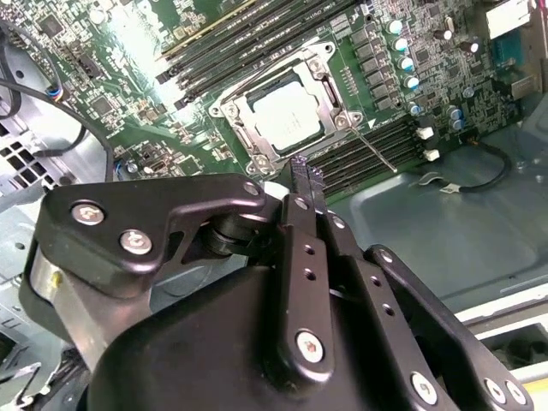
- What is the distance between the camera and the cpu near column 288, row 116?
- 0.254 meters
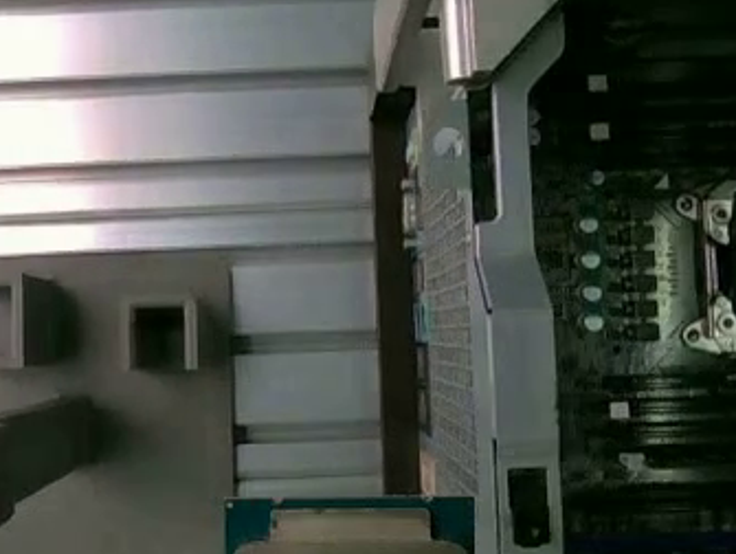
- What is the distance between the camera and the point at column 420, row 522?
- 0.159 meters
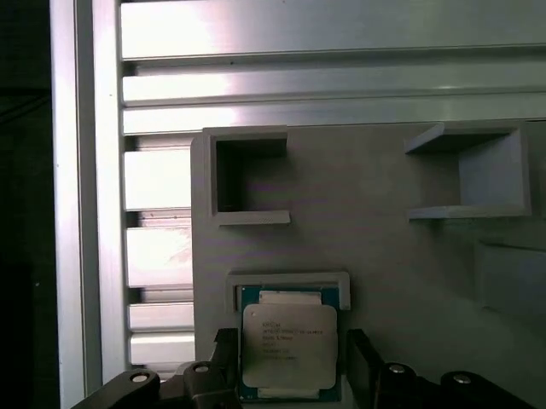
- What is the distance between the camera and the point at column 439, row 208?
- 0.138 meters
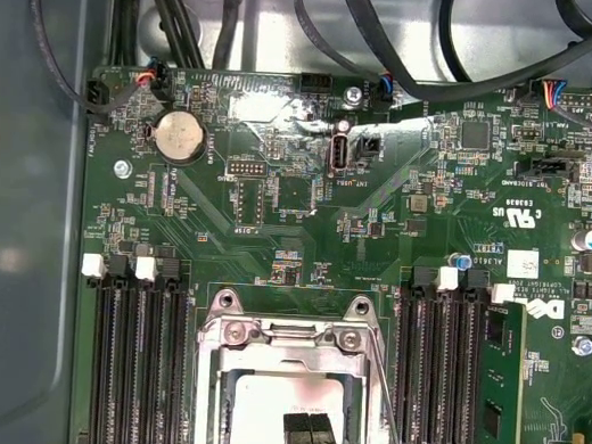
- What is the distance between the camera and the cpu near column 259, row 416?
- 0.173 meters
